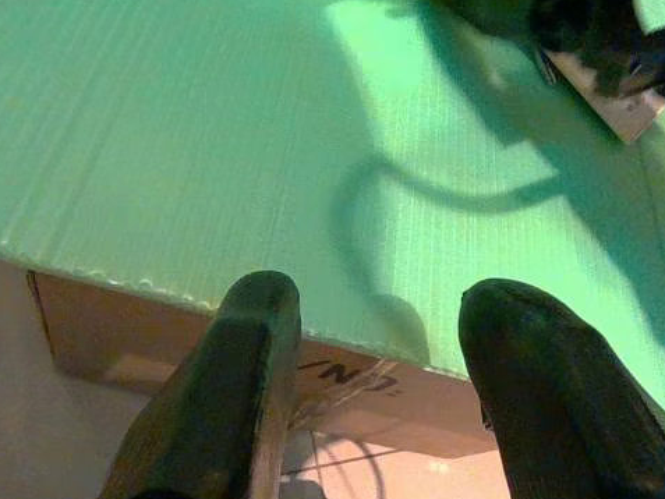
Q: The surface at (404, 212) is how far from the camera, in cm? Tell me briefly.
A: Estimated at 16 cm.
Q: Depth reading at the surface at (398, 138), in cm? Tell me briefly.
A: Approximately 17 cm.
Q: Tell which is farther away: the surface at (105, 179) or the surface at (352, 119). Answer in a sentence.
A: The surface at (352, 119) sits farther back.
Q: From where this photo was taken, how far away is the surface at (660, 364), in cm? Answer in a sentence.
A: I'd say 17 cm.
